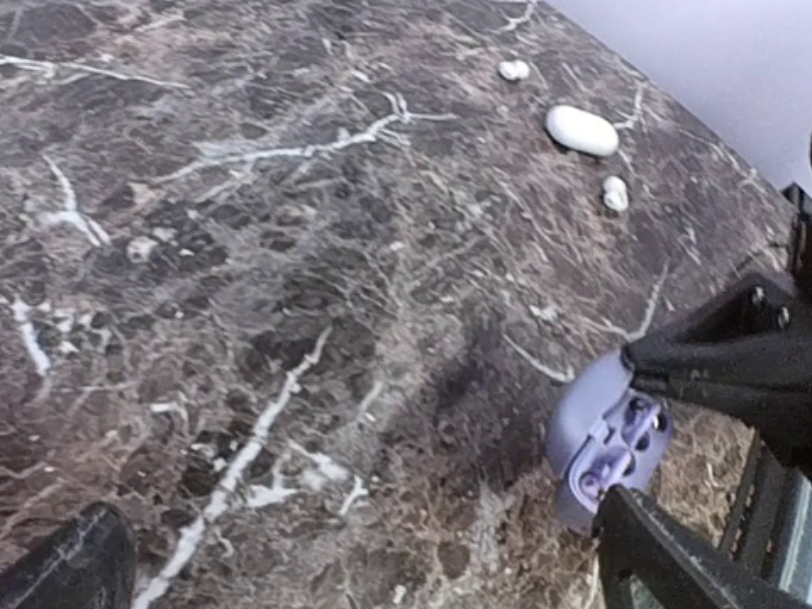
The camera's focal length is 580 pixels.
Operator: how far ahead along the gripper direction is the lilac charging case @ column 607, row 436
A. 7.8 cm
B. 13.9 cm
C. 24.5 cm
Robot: A
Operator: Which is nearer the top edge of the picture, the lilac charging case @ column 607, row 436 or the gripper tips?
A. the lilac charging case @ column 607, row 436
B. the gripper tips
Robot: A
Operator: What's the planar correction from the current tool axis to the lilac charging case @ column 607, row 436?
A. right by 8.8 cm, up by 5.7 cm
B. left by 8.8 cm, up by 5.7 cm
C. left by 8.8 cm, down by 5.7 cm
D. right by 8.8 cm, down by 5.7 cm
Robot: D
